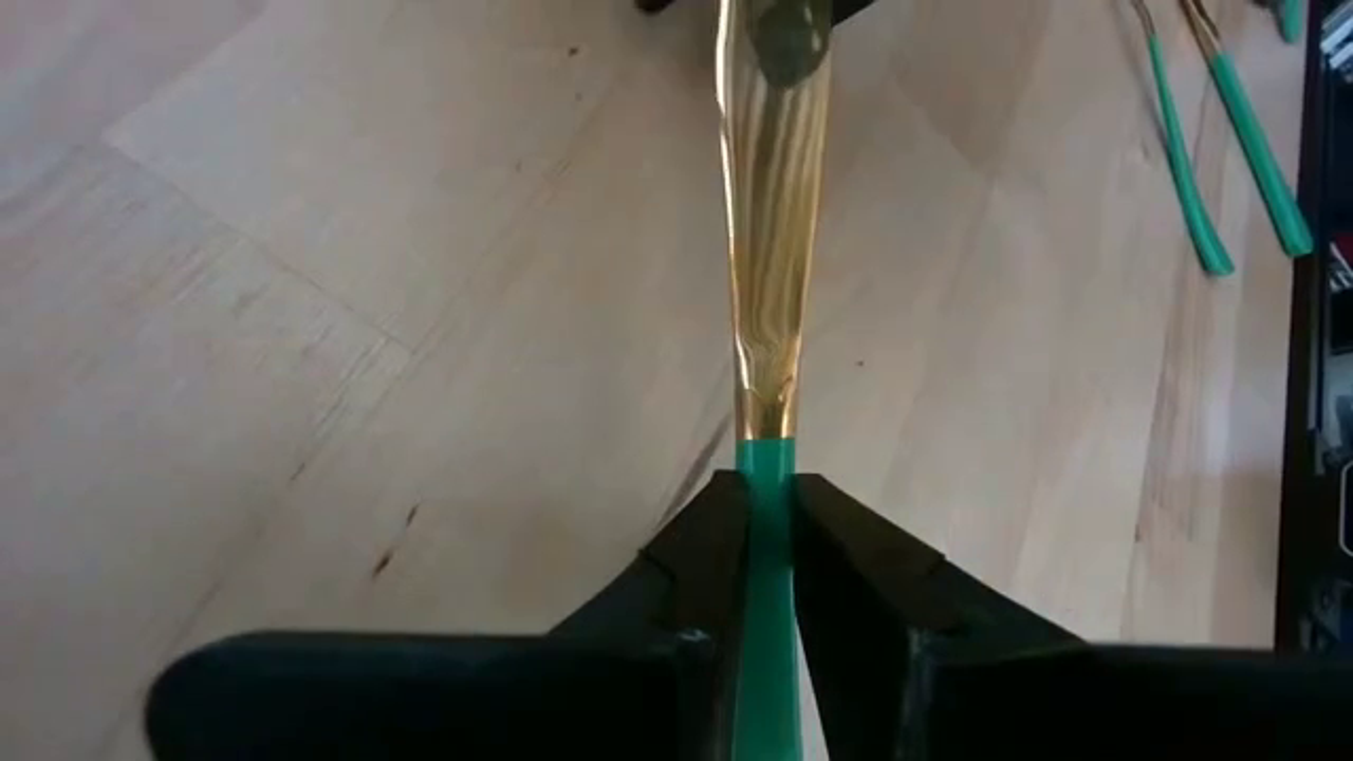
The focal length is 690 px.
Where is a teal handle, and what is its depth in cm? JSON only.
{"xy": [1290, 223], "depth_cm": 30.8}
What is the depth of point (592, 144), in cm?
12.1
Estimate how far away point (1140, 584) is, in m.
0.192
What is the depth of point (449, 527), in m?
0.096
